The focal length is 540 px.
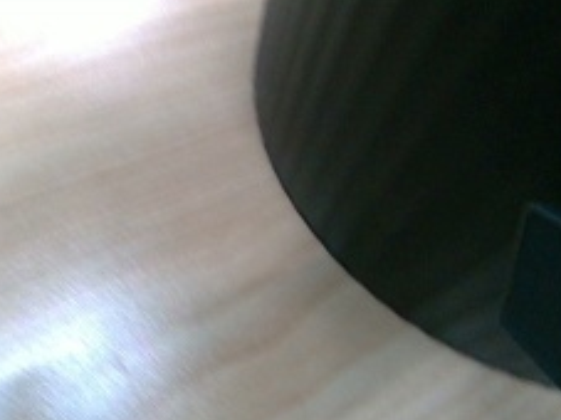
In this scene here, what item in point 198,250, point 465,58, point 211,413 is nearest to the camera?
point 465,58

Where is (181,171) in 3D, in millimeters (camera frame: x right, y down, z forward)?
(-33, -12, 173)

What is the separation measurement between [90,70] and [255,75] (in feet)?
0.192

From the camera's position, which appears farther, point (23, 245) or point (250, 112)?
point (250, 112)

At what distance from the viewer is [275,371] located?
0.493ft

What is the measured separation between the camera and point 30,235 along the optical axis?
0.149 m

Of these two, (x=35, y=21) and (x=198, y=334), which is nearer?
(x=198, y=334)

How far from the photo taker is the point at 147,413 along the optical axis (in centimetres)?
13.5

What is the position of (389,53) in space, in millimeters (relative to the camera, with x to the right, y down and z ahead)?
(21, -31, 110)

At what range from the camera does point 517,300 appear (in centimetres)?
9.2

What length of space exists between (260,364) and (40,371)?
6.0 cm

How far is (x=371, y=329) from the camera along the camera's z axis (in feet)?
0.541

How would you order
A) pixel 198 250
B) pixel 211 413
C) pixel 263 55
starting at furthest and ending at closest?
1. pixel 263 55
2. pixel 198 250
3. pixel 211 413

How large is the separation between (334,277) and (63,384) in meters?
0.086

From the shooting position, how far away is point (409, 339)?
0.167m

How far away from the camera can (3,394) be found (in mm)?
128

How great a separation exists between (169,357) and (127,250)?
0.034m

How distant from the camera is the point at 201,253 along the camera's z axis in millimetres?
161

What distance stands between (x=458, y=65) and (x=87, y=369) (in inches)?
4.42

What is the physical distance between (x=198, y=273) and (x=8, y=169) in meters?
0.067

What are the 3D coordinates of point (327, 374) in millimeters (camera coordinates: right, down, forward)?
(13, 47, 154)

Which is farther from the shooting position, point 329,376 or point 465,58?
point 329,376

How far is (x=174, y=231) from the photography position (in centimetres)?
16.2
